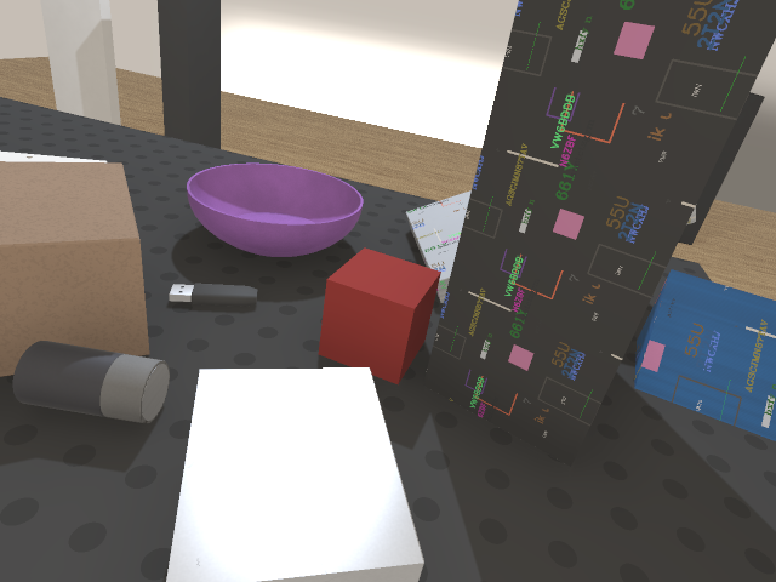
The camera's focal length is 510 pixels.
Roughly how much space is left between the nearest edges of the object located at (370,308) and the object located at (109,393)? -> approx. 75 millimetres
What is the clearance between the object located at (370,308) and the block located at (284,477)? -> approx. 54 millimetres
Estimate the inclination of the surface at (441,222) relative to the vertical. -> approx. 64°
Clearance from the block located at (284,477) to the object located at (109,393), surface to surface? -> approx. 29 millimetres
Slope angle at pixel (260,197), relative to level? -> approx. 45°
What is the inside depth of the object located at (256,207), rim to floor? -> approx. 33 millimetres
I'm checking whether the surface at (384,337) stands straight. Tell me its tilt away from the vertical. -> approx. 0°
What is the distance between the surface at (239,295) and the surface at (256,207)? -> approx. 138 millimetres
